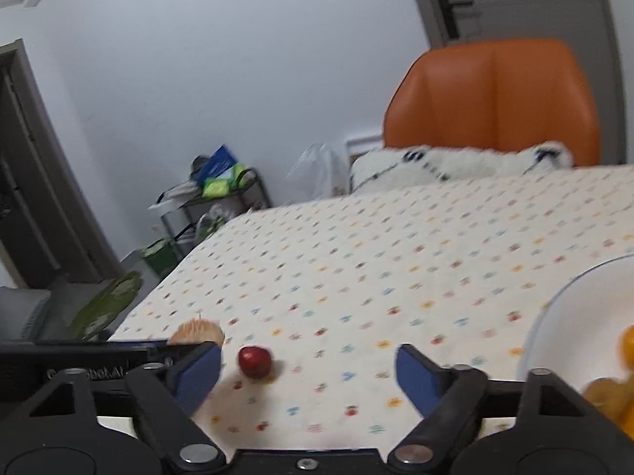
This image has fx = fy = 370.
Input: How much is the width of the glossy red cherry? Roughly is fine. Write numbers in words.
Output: Twenty-four millimetres
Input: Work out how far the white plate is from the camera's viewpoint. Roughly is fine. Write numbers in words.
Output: One hundred sixty-six millimetres
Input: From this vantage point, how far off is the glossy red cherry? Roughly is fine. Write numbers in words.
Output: Two hundred thirty-nine millimetres
